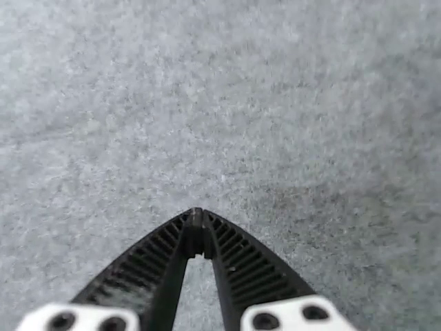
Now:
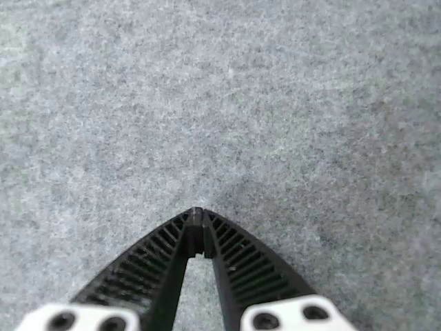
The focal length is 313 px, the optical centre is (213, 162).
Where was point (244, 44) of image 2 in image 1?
[231, 156]
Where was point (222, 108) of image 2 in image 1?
[219, 205]
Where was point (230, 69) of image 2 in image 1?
[222, 175]
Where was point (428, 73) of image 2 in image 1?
[369, 170]
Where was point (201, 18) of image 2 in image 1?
[198, 138]
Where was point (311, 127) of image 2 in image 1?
[288, 217]
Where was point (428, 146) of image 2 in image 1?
[378, 226]
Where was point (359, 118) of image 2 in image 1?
[323, 208]
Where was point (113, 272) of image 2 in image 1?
on the gripper
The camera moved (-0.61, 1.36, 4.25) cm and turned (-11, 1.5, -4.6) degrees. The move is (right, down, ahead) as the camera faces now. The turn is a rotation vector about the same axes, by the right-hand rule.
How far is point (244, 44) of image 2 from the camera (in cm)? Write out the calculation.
Same point in image 1: (231, 156)
Lens distortion: small
With the camera's turn undone = (231, 156) rotated by (11, -1.5, 4.6) degrees = (226, 96)
Shift in y = 96 − 44 = 52 px
Pixels from centre = 96 − 162 = -66 px
Depth = (focal length × move down − pixels from centre × move ahead) ÷ shift = (313 × 1.36 − (-66) × 4.25) ÷ 52 = (425.68 − (-280.5)) ÷ 52 = 706.18 ÷ 52 = 13.6 cm
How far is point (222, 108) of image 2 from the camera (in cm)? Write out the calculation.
Same point in image 1: (219, 205)
Lens distortion: small
With the camera's turn undone = (219, 205) rotated by (11, -1.5, 4.6) degrees = (210, 145)
Shift in y = 145 − 108 = 37 px
Pixels from centre = 145 − 162 = -17 px
Depth = (focal length × move down − pixels from centre × move ahead) ÷ shift = (313 × 1.36 − (-17) × 4.25) ÷ 37 = (425.68 − (-72.25)) ÷ 37 = 497.93 ÷ 37 = 13.5 cm
